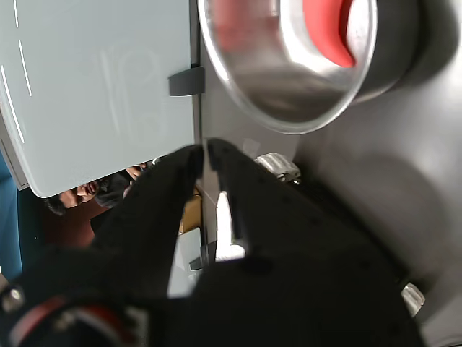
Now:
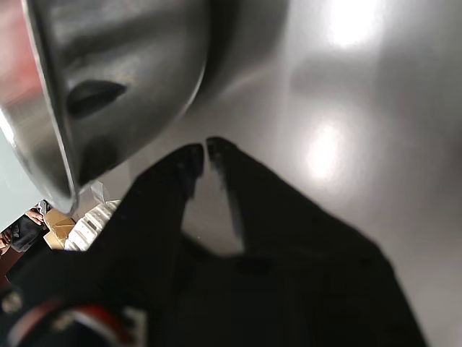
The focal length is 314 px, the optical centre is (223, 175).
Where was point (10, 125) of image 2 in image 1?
[221, 62]
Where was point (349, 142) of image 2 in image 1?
out of view
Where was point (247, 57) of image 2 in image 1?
[429, 67]
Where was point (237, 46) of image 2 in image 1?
[423, 58]
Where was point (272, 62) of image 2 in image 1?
[443, 73]
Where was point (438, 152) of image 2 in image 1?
out of view
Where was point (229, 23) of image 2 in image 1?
[422, 43]
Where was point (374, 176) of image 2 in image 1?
out of view
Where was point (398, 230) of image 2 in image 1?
out of view
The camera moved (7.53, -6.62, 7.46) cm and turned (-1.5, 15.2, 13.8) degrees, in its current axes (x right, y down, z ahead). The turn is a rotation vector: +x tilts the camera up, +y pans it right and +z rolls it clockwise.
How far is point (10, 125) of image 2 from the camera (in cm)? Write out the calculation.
Same point in image 1: (221, 62)
Lens distortion: too large to triangulate
Estimated depth ≈ 21.2 cm
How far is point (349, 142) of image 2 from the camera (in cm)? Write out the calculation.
Same point in image 1: out of view, so can't triangulate
Estimated depth ≈ 14.5 cm
